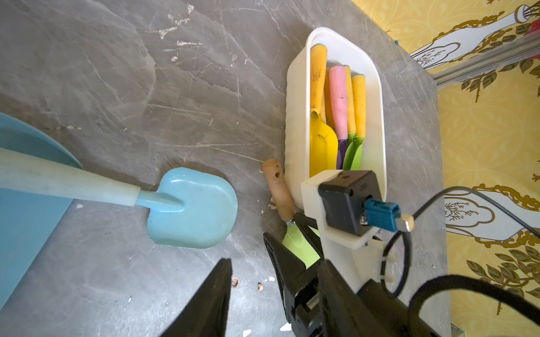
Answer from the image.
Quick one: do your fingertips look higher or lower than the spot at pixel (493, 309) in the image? higher
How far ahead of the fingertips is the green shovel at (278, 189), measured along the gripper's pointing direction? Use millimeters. around 136 millimeters
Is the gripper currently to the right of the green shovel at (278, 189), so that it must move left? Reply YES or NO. NO
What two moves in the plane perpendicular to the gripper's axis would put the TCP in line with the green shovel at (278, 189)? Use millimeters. right: 10 millimeters and down: 47 millimeters
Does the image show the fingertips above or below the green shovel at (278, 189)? below
